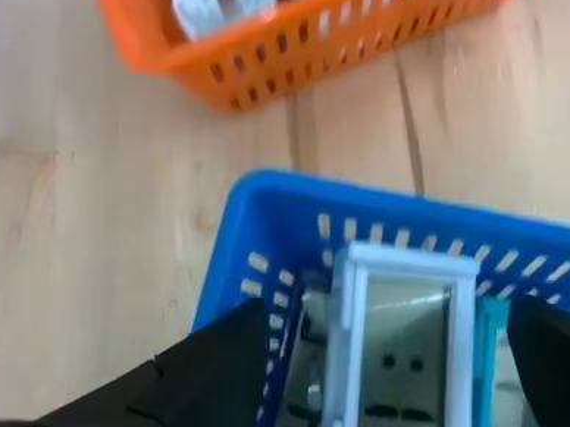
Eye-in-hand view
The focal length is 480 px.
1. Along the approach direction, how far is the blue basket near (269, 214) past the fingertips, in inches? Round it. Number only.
1
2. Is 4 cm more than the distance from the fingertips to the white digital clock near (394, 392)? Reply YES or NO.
YES
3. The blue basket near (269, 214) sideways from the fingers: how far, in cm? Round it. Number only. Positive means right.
-3
